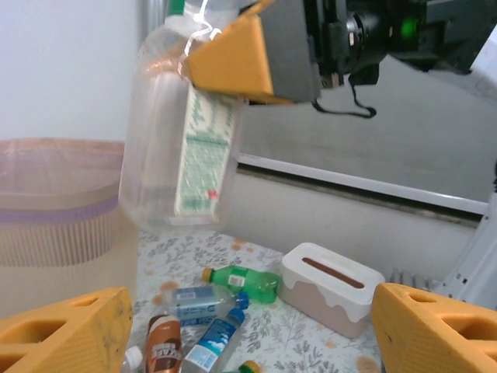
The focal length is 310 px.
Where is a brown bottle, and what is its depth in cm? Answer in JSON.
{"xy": [164, 342], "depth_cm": 45.3}
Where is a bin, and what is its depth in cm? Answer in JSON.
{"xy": [54, 195], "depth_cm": 33.9}
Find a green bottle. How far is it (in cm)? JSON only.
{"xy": [242, 282], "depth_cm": 61.3}
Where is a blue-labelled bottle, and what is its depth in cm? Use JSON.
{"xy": [210, 345], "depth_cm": 45.7}
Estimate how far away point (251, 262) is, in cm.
76.0
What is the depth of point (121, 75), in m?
0.789
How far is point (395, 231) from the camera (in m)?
0.803
